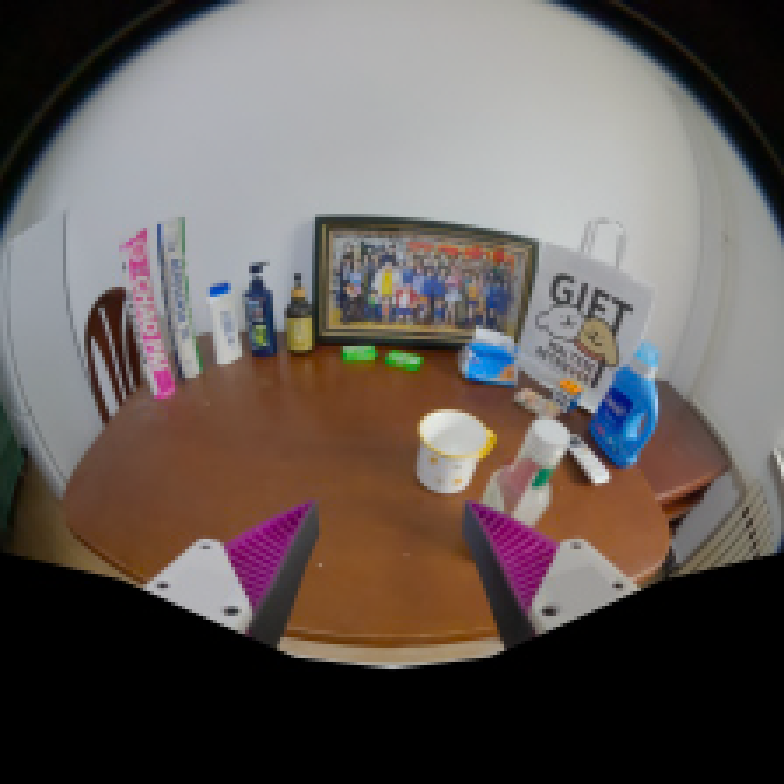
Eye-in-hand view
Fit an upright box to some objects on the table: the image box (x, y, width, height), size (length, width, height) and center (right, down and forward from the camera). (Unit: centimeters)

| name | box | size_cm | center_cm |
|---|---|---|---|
| clear bottle with white cap | [483, 420, 87, 105] | [6.3, 4.4, 20.3] | [12.7, 12.5, 29.3] |
| white mug | [416, 410, 81, 84] | [10.2, 9.5, 8.9] | [8.6, 9.2, 43.8] |

